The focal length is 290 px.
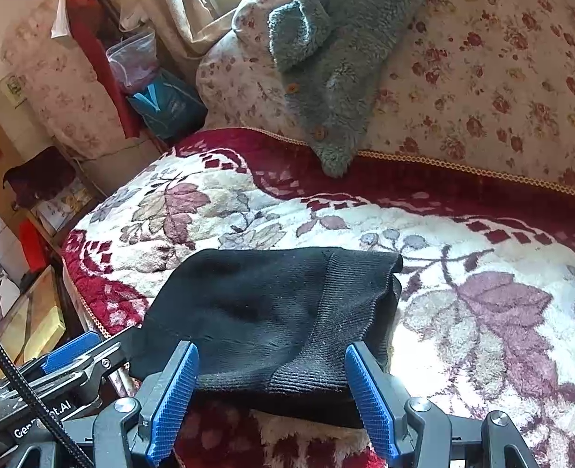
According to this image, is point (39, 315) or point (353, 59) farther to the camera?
point (39, 315)

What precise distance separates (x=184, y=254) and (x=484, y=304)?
440mm

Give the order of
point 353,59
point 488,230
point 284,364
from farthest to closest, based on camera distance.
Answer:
point 353,59 > point 488,230 > point 284,364

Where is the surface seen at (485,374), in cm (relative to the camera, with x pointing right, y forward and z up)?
(14.5, 15.2, -9.2)

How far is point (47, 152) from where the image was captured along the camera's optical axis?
1.058 m

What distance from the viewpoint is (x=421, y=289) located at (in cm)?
24.1

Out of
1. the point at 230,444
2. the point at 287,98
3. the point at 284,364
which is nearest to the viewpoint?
the point at 284,364

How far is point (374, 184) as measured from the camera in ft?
1.490

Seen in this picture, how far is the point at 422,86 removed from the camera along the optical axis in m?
0.383

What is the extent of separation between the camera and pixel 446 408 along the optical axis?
0.482ft

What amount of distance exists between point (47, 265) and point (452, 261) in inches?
64.15

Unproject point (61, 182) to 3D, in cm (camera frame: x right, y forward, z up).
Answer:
(-104.7, 104.1, 28.6)

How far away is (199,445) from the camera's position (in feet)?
0.631

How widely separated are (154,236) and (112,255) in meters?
0.087

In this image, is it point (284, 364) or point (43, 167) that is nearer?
point (284, 364)

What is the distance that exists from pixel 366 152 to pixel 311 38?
236 millimetres

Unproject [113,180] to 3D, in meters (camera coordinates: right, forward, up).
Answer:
(-0.895, 1.298, 0.307)

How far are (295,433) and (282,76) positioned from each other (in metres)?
0.619

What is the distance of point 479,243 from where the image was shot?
26.5cm

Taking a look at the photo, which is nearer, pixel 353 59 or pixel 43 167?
pixel 353 59

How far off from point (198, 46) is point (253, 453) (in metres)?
1.017

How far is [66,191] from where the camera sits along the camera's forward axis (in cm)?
110.4

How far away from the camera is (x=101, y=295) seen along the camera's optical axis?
0.404 meters
